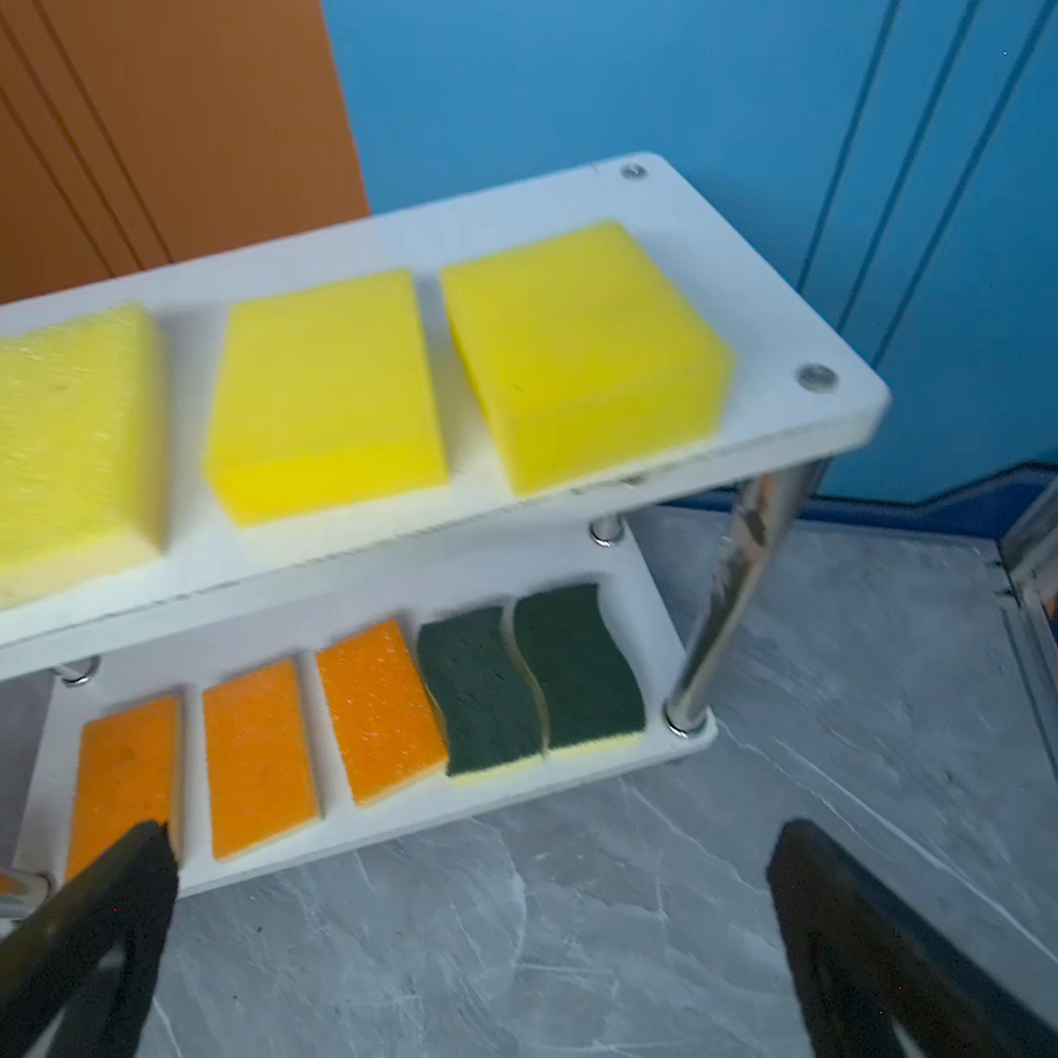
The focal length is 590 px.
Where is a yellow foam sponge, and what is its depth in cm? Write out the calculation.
Location: (597, 361)
Edges: (473, 385), (697, 313)
Size in pixels = sqrt((697 - 473)**2 + (385 - 313)**2) = 235 px
True size ~ 7.1 cm
Depth = focal length * true size / size in pixels = 590 * 7.1 / 235 = 17.8 cm
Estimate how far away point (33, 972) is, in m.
0.07
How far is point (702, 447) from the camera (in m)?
0.19
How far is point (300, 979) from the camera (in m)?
0.41
